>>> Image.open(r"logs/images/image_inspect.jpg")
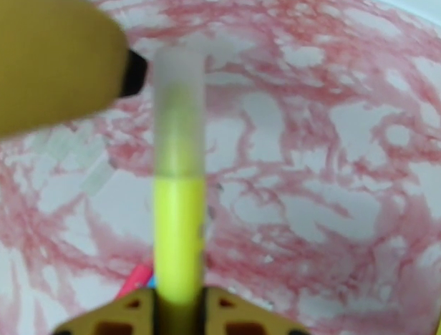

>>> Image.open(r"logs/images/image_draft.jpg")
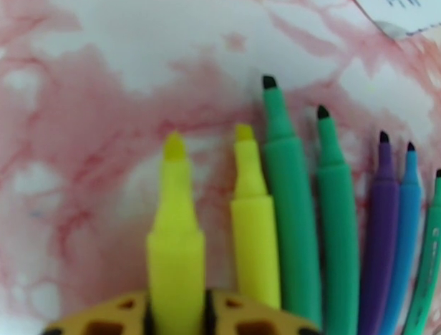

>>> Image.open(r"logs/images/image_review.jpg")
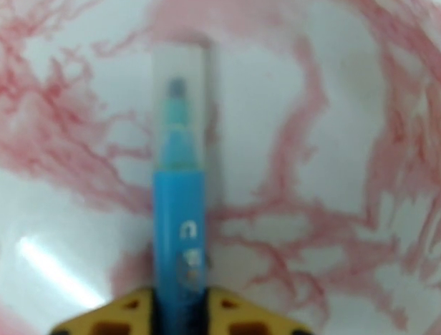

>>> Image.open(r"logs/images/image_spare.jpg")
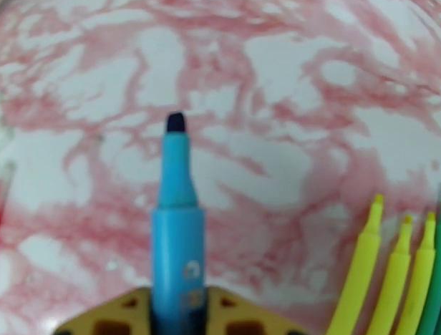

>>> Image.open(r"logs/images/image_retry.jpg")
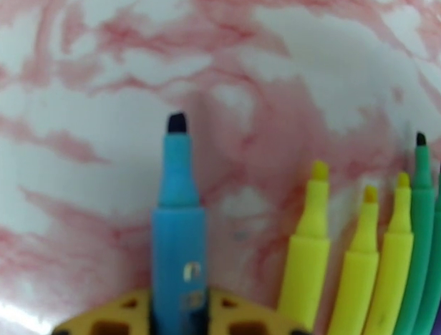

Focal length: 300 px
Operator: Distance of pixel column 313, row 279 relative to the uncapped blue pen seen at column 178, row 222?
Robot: A string stretched from the uncapped blue pen seen at column 178, row 222 to pixel column 313, row 279 would measure 5.5 cm.
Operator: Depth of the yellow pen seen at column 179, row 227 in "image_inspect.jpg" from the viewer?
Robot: The z-distance from the camera to the yellow pen seen at column 179, row 227 in "image_inspect.jpg" is 7.8 cm.
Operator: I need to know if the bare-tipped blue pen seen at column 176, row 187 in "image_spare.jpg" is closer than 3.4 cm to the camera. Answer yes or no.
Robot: No.
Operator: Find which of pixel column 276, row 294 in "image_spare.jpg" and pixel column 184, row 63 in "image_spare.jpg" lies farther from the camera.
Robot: Of pixel column 276, row 294 in "image_spare.jpg" and pixel column 184, row 63 in "image_spare.jpg", the more remote from the camera is pixel column 184, row 63 in "image_spare.jpg".
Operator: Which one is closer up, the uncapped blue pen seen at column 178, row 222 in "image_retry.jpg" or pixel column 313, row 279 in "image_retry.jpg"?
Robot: Between pixel column 313, row 279 in "image_retry.jpg" and the uncapped blue pen seen at column 178, row 222 in "image_retry.jpg", the nearer to the camera turns out to be the uncapped blue pen seen at column 178, row 222 in "image_retry.jpg".
